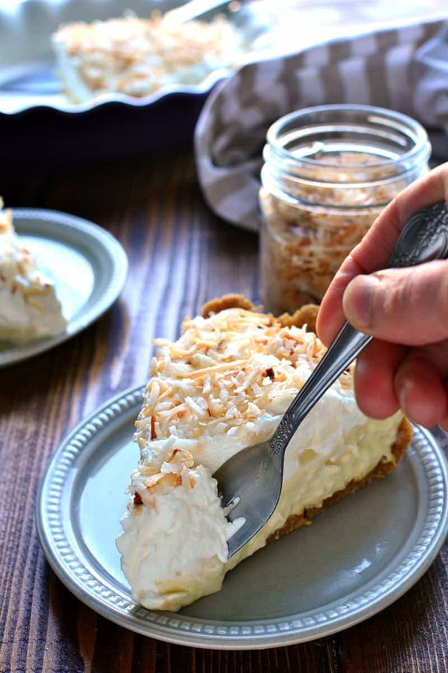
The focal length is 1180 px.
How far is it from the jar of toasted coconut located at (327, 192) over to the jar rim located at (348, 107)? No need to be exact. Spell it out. Sixty-two millimetres
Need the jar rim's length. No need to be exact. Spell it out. Seventy millimetres
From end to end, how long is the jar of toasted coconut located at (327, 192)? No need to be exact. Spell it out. Ninety-five millimetres
